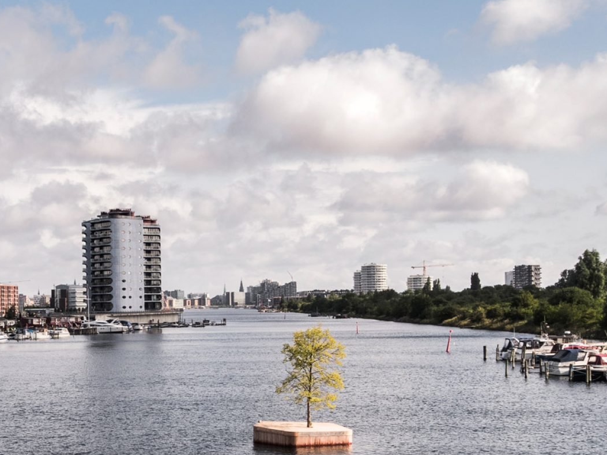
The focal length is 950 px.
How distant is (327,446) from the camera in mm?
73435

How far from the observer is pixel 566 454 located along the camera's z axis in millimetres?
74058

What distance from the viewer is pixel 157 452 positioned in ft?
232

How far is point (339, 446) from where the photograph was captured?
242 ft

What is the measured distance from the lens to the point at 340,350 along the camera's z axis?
78.6 m

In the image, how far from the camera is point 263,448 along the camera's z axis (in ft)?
237

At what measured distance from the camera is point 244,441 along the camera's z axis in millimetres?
76457

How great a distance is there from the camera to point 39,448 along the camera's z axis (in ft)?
234

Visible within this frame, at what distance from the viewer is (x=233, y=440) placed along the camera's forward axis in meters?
76.8
